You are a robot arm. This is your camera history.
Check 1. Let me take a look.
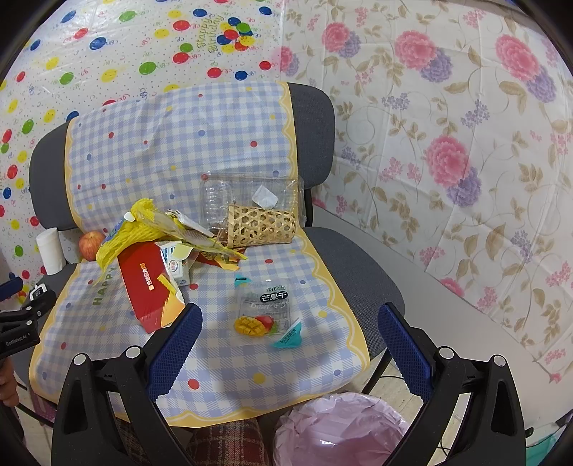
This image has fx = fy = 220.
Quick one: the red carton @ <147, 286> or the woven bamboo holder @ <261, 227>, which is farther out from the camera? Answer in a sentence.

Of the woven bamboo holder @ <261, 227> and the red carton @ <147, 286>, the more remote from the camera is the woven bamboo holder.

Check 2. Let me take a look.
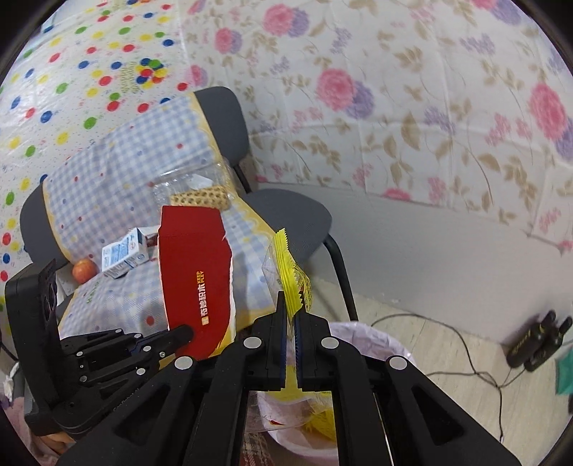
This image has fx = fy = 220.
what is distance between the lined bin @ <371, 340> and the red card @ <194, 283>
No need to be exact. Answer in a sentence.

The segment joining the lined bin @ <371, 340> and the red card @ <194, 283> has a length of 13 inches.

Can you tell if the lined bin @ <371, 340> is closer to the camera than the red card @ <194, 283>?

no

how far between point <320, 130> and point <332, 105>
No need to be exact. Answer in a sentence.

Point <332, 105> lies at a distance from point <320, 130> of about 3 inches.

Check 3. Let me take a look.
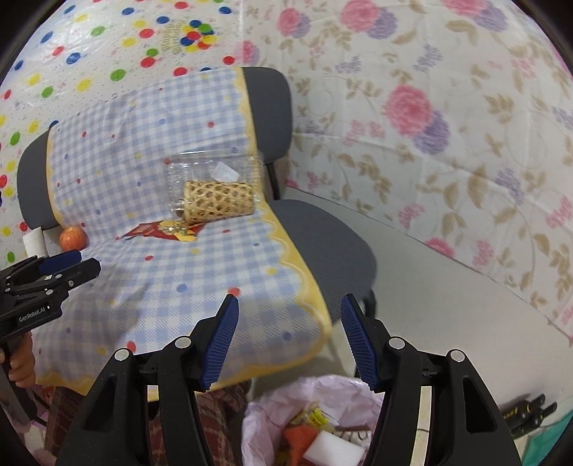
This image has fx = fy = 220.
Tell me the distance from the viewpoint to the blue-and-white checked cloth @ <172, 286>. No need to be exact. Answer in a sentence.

Along the camera's viewing axis, the blue-and-white checked cloth @ <172, 286> is 10 inches out.

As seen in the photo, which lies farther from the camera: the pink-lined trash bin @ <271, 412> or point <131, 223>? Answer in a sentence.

Checking the pink-lined trash bin @ <271, 412> against point <131, 223>, the farther from the camera turns out to be point <131, 223>.

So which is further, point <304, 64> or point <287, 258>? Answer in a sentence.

Between point <304, 64> and point <287, 258>, the more distant from the lens is point <304, 64>.

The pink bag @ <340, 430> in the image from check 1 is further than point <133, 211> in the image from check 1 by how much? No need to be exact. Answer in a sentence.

Behind point <133, 211> in the image from check 1, at a greater camera distance, sits the pink bag @ <340, 430> in the image from check 1, by 4 inches.

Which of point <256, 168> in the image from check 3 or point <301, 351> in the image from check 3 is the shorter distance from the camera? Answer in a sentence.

The nearer to the camera, of point <256, 168> in the image from check 3 and point <301, 351> in the image from check 3, is point <301, 351> in the image from check 3.

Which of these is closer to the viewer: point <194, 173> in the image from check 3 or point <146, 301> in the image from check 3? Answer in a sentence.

For point <194, 173> in the image from check 3 versus point <146, 301> in the image from check 3, closer to the camera is point <146, 301> in the image from check 3.

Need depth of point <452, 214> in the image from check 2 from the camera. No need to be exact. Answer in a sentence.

Point <452, 214> in the image from check 2 sits 16 inches from the camera.

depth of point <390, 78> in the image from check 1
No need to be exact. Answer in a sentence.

The range from the camera to point <390, 78> in the image from check 1 is 15 inches.

